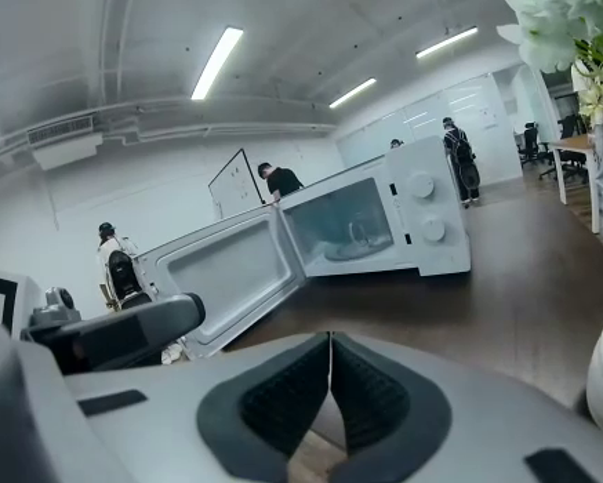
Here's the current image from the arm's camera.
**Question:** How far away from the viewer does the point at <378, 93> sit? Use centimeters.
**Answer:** Roughly 433.0 cm.

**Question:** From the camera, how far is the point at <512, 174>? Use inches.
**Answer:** Roughly 117.4 in.

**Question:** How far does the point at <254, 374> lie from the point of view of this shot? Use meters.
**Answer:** Roughly 0.071 m.

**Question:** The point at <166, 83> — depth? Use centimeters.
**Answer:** Roughly 263.8 cm.

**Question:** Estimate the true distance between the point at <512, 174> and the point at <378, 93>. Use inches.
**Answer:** Roughly 148.1 in.

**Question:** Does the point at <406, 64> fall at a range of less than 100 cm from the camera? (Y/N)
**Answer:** N.

